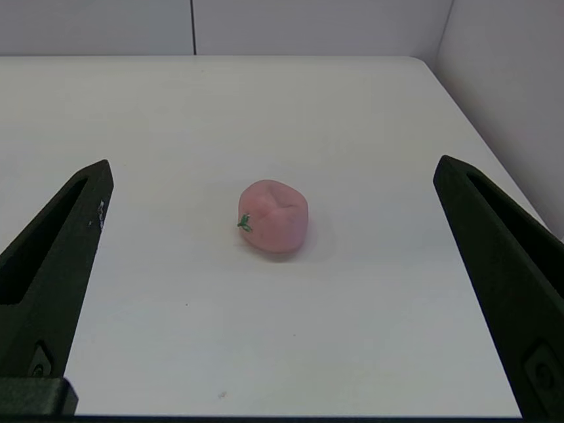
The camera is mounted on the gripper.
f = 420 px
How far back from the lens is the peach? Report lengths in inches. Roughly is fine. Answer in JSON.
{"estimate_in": 12}

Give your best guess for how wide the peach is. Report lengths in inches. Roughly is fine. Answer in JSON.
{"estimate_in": 2}

